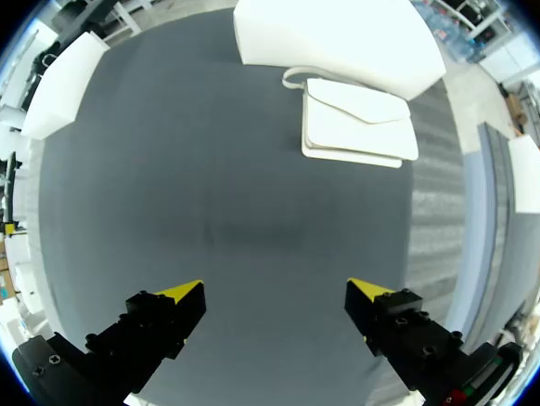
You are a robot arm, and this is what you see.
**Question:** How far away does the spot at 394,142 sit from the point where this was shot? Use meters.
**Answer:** 0.260 meters.

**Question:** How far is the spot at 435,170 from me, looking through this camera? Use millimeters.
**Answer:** 317 millimeters.

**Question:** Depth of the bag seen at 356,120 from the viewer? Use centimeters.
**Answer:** 26.1 centimeters.

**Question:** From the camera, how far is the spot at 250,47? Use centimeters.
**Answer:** 27.5 centimeters.

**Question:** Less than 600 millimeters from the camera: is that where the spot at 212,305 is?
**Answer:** Yes.

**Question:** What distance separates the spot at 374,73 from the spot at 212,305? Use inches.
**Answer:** 21.4 inches.

